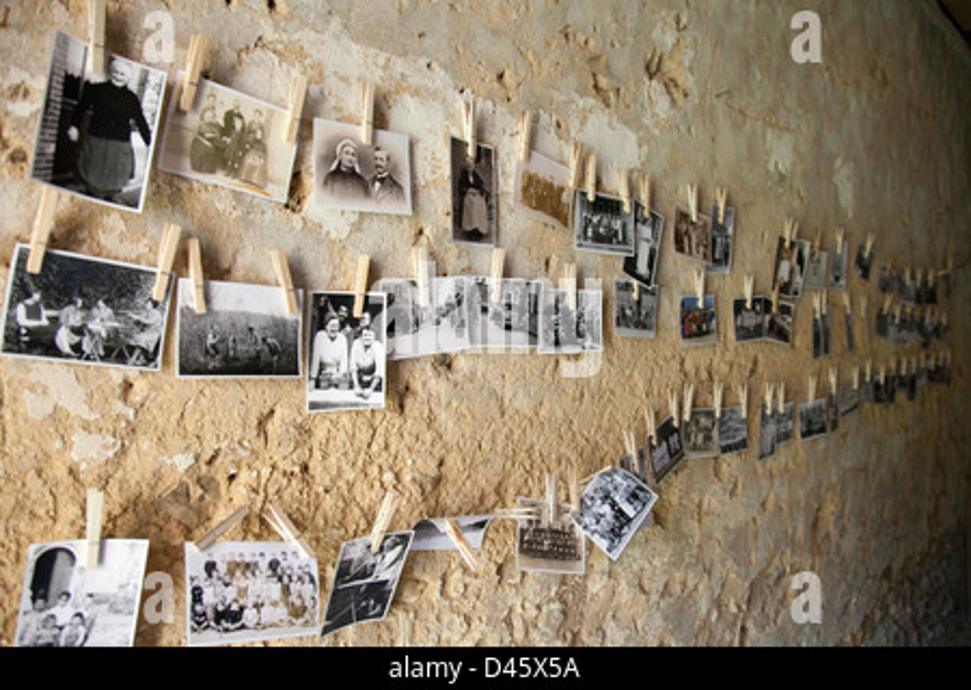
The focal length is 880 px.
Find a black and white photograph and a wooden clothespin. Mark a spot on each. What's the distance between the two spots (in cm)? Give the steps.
Black and white photograph: pixel (98, 126), depth ≈ 76.6 cm
Wooden clothespin: pixel (42, 229), depth ≈ 73.5 cm
Difference across the image ≈ 9.9 cm
Depth difference = 76.6 − 73.5 = 3.1 cm
Straight-line distance = √(difference across the image² + depth difference²) = √(9.9² + 3.1²) = 10.4 cm
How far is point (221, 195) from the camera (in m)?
0.85
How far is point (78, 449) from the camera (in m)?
0.77
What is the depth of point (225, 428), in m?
0.85
